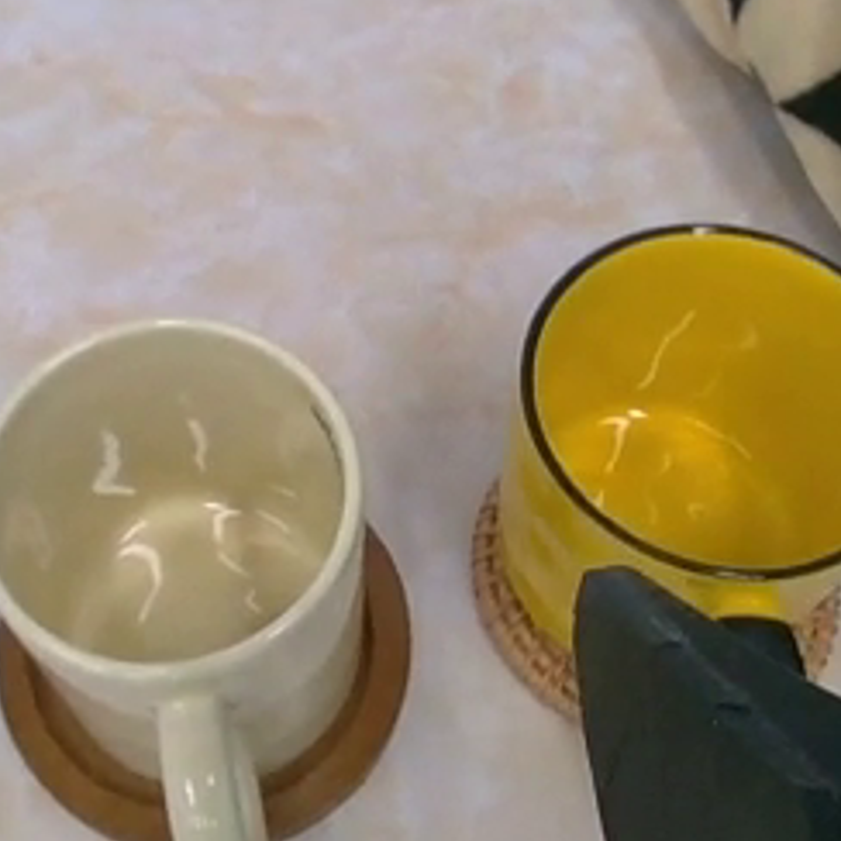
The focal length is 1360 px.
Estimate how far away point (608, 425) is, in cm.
36.9
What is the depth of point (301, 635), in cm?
26.6
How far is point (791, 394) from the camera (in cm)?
33.2
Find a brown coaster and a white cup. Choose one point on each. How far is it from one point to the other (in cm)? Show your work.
Brown coaster: pixel (115, 801), depth ≈ 33.4 cm
White cup: pixel (167, 484), depth ≈ 33.8 cm
Gap in the image plane ≈ 7.9 cm
Depth gap = 33.8 - 33.4 = 0.4 cm
Distance = √(gap in the image plane² + depth gap²) = √(7.9² + 0.4²) = 7.9 cm
